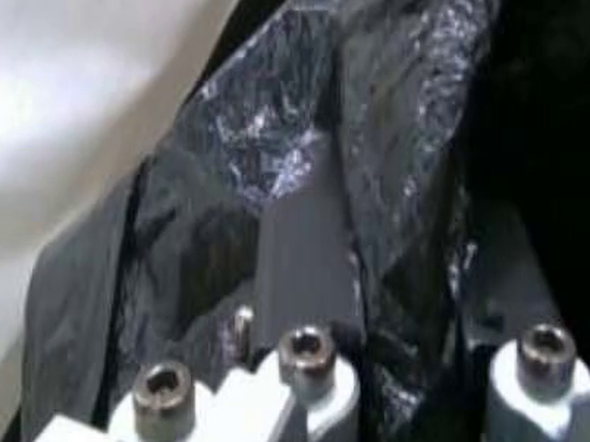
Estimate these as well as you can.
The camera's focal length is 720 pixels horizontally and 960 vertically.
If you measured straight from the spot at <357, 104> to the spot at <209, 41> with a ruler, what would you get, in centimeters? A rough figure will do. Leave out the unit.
35
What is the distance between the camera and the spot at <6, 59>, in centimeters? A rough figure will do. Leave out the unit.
31
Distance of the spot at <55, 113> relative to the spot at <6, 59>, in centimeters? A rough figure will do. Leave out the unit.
3
